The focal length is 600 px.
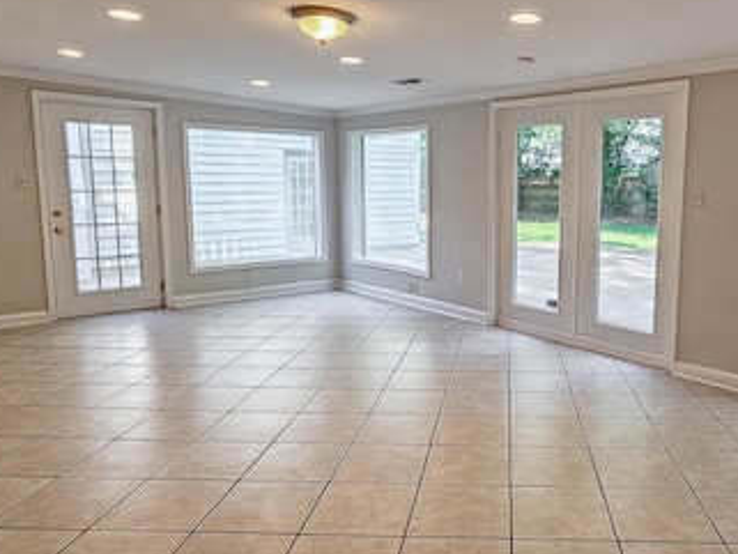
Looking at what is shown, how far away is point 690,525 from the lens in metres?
2.17

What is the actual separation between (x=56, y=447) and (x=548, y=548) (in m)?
2.44

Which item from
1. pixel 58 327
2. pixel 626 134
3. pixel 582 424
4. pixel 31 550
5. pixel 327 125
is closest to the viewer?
pixel 31 550

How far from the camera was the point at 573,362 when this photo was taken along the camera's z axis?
432 cm

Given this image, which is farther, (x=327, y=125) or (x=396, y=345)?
(x=327, y=125)

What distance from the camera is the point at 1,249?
19.0 feet

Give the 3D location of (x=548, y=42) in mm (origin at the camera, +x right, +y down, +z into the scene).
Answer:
(1069, -1394, 3356)

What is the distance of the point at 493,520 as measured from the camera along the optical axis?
7.71 feet

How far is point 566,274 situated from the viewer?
478 centimetres

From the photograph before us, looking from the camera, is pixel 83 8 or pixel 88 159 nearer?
pixel 83 8

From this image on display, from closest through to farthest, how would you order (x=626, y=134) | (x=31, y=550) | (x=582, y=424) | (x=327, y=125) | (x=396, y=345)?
(x=31, y=550) → (x=582, y=424) → (x=626, y=134) → (x=396, y=345) → (x=327, y=125)

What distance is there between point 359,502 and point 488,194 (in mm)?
3461

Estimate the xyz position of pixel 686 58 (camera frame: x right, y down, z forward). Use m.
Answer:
(2.05, -1.42, 3.49)

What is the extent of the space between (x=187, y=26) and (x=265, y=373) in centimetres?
222

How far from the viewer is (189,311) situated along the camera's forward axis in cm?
651

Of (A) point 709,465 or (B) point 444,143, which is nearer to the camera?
(A) point 709,465

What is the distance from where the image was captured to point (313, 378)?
4220 millimetres

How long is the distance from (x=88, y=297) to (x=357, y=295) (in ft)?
8.61

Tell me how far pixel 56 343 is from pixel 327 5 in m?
3.69

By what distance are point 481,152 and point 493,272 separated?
3.67 feet

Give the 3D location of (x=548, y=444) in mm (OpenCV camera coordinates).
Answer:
(929, 862, 2968)

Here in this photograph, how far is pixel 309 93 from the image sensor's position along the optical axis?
5.93 m

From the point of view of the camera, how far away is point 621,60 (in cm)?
370
